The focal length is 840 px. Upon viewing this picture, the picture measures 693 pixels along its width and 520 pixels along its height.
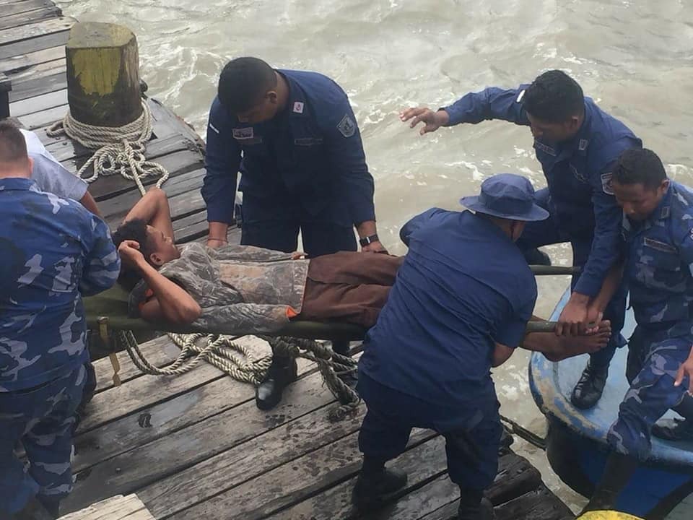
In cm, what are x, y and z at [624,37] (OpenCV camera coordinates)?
(380, -305, 1145)

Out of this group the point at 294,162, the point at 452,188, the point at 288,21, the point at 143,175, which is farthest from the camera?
the point at 288,21

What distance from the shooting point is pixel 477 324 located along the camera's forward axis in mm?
3238

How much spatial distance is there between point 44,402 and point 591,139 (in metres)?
2.63

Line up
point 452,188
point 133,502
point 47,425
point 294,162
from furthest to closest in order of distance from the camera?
1. point 452,188
2. point 294,162
3. point 47,425
4. point 133,502

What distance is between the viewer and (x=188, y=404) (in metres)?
4.34

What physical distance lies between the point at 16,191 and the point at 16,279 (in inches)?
12.2

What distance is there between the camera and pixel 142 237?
3713 mm

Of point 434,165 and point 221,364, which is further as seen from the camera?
point 434,165

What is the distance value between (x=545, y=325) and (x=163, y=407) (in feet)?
6.55

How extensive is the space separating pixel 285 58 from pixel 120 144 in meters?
5.29

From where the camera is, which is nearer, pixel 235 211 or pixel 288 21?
pixel 235 211

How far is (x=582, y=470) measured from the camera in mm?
4555

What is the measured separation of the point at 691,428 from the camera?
4273 millimetres

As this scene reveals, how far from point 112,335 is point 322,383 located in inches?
47.8

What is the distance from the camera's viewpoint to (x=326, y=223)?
4312 mm

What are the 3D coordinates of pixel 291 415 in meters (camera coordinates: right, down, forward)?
(-0.29, 0.80, 4.32)

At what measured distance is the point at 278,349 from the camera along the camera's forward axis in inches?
158

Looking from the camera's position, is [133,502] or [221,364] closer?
[133,502]

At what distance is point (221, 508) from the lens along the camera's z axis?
3.84 metres

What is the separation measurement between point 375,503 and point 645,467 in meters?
1.40

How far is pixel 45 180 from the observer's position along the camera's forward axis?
12.5 feet

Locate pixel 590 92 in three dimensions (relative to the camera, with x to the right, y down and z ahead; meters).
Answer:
(2.99, -2.06, 10.27)
